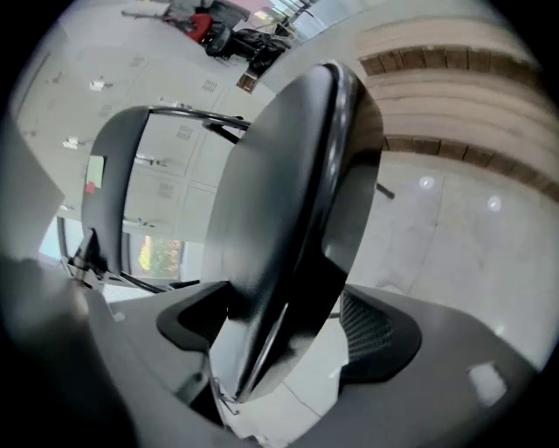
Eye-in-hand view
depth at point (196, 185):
22.9 in.
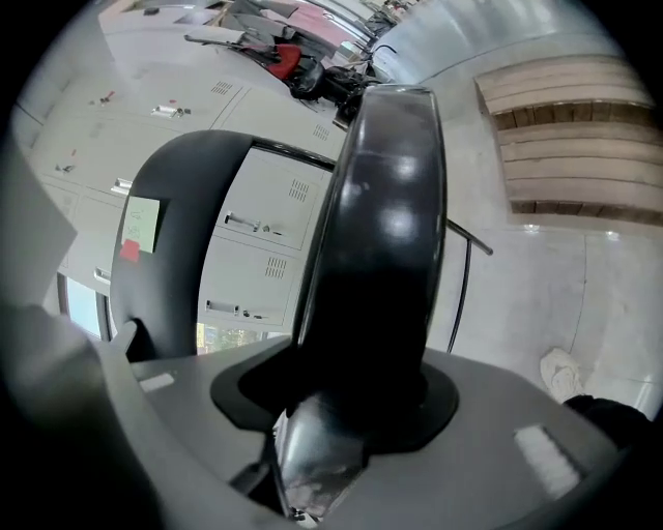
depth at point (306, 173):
21.2 in.
